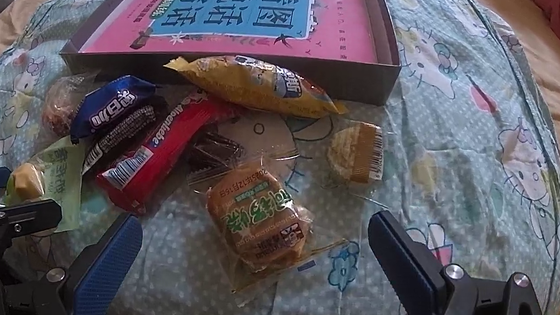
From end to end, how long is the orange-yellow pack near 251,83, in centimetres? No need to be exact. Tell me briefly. Along its longest axis, the orange-yellow pack near 251,83 measures 12cm.
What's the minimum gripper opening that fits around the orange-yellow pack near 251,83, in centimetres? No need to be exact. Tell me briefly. The orange-yellow pack near 251,83 has a width of 3cm.
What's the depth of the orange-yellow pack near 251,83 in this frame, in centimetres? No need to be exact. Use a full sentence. In camera coordinates, the orange-yellow pack near 251,83 has a depth of 17cm.
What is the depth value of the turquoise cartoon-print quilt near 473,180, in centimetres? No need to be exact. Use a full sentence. As far as I can tell, the turquoise cartoon-print quilt near 473,180 is 15cm from the camera.
